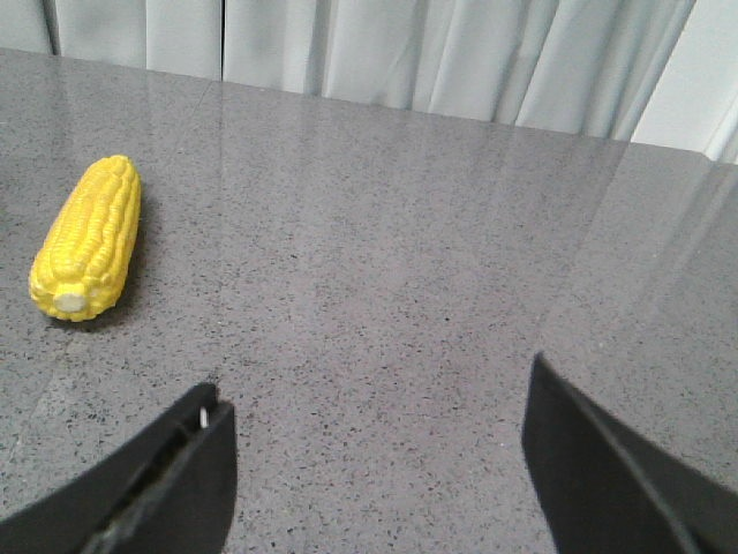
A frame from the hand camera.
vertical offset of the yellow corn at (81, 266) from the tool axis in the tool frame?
Down by 4.3 cm.
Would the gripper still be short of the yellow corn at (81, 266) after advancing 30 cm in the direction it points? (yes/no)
No.
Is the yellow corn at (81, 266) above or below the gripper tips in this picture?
Above.
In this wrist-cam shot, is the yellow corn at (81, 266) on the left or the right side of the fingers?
Left.
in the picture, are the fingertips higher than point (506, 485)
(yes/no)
Yes.
